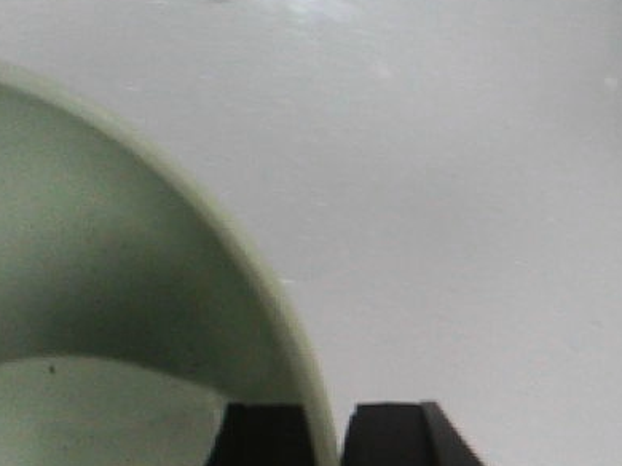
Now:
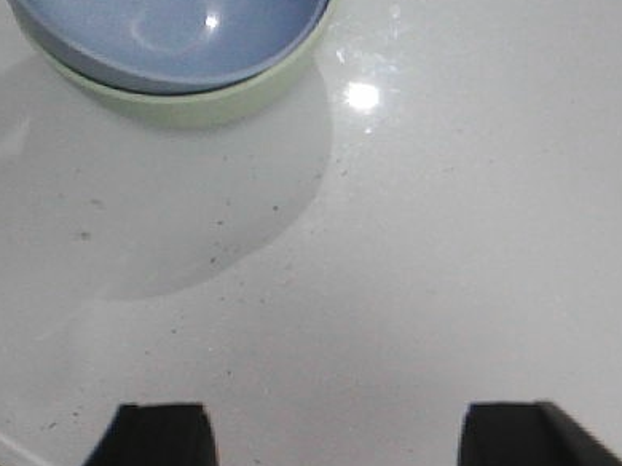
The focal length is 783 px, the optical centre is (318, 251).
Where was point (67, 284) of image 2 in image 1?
out of view
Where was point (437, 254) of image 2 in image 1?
out of view
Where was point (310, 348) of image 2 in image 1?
out of view
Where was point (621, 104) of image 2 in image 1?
[510, 410]
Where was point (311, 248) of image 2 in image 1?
out of view
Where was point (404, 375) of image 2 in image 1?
out of view
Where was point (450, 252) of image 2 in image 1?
out of view
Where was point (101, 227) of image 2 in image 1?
out of view
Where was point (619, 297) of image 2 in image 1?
out of view
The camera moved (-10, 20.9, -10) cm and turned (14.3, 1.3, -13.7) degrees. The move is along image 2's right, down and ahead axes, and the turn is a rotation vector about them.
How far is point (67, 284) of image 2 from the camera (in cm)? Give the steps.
Match in image 1: out of view, so can't triangulate
Depth ≈ 32.9 cm
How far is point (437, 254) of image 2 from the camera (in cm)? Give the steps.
Match in image 1: out of view, so can't triangulate
Depth ≈ 33.6 cm
